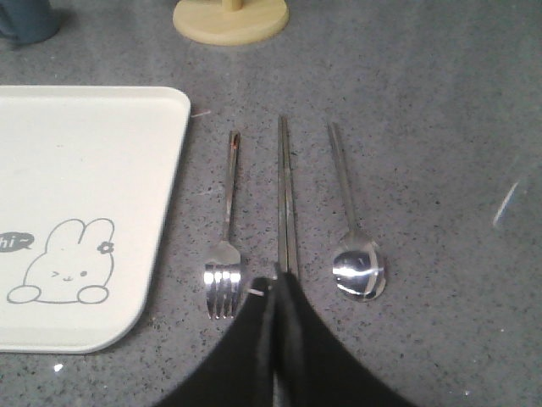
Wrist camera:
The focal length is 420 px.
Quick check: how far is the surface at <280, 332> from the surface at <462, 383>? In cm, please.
20.7 centimeters

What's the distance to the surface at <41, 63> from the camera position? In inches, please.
18.9 inches

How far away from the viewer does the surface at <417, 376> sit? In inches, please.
9.7 inches

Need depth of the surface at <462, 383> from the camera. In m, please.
0.243 meters

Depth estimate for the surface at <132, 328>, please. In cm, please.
26.8 centimeters

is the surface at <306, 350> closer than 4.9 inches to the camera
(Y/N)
Y

